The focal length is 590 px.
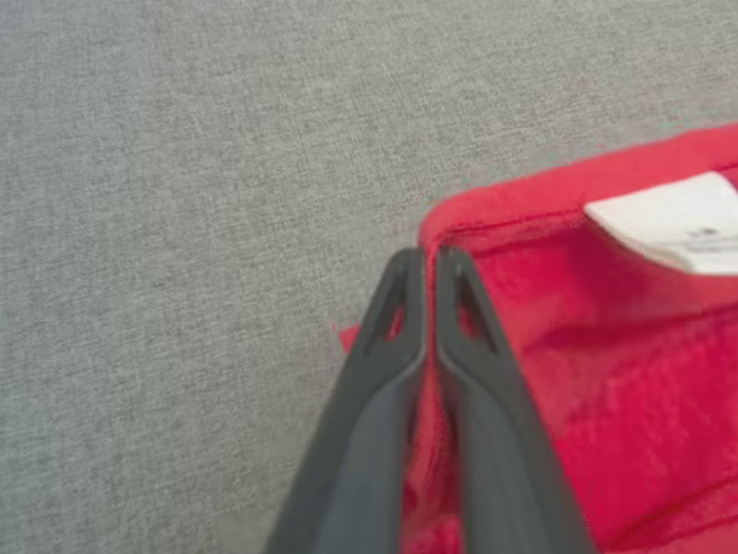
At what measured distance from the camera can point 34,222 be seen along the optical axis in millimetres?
170

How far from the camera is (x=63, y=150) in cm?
18.0

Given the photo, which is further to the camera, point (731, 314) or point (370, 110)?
point (370, 110)

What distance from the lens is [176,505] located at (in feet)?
0.465

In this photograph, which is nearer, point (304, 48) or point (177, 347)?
point (177, 347)

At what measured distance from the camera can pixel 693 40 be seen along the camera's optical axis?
200 millimetres

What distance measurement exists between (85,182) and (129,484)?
86 mm

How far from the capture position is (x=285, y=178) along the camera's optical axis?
0.576ft

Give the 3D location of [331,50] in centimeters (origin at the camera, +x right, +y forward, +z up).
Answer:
(-1.2, 19.6, 7.7)

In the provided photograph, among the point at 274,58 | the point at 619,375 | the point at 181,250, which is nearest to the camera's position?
the point at 619,375

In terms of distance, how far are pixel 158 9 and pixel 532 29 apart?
132mm

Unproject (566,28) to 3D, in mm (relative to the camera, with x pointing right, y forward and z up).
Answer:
(71, 202, 90)

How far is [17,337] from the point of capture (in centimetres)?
15.7

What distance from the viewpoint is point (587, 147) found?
0.593 ft

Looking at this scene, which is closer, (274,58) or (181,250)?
(181,250)

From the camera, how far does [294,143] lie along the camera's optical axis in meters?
0.181

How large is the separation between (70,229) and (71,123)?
38mm

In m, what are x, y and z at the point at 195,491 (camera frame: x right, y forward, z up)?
(-0.039, 0.143, -0.050)

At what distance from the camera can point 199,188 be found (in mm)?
174

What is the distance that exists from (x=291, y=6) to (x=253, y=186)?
7.6 centimetres

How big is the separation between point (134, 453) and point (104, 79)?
0.118 m

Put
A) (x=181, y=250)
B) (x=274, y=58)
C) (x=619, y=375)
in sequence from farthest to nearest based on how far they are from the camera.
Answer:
(x=274, y=58) > (x=181, y=250) > (x=619, y=375)

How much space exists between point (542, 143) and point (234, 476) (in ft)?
0.424
